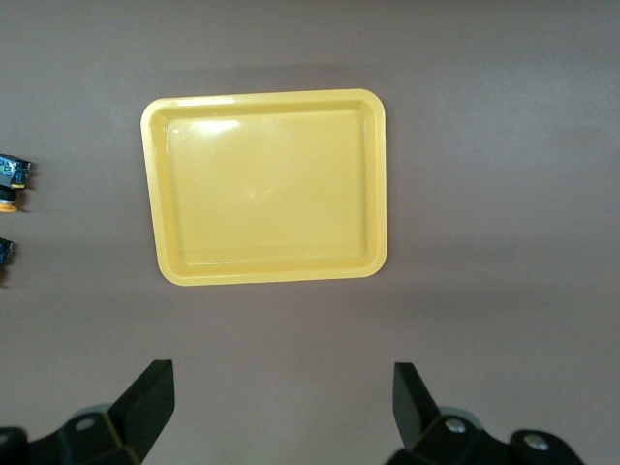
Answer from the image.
Q1. do i go right to grab the tray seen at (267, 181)? Return JSON.
A1. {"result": false}

Q2. distance from camera to the tray (mm)? Roughly is fine. Return JSON.
A2. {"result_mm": 552}

Q3. In the tool frame, what's the up-or-down component of the offset to the tray from the tool axis (mm)? Roughly is fine. Return JSON. Use signs: + is down.
A3. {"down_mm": -91}

